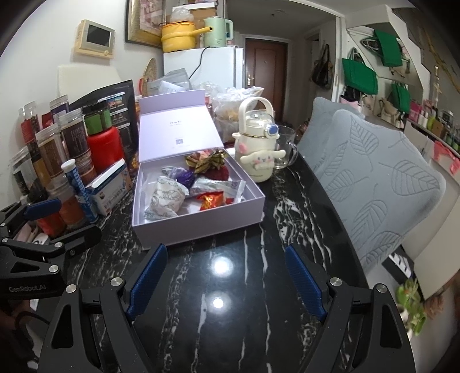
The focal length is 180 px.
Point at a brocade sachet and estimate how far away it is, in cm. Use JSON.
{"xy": [205, 159], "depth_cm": 34.8}
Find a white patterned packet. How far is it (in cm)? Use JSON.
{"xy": [165, 198], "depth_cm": 29.1}
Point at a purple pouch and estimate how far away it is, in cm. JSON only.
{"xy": [184, 176], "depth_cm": 34.0}
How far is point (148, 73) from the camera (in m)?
0.592
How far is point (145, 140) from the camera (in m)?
0.432
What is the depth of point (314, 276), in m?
0.079
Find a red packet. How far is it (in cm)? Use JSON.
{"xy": [211, 199], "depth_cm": 30.9}
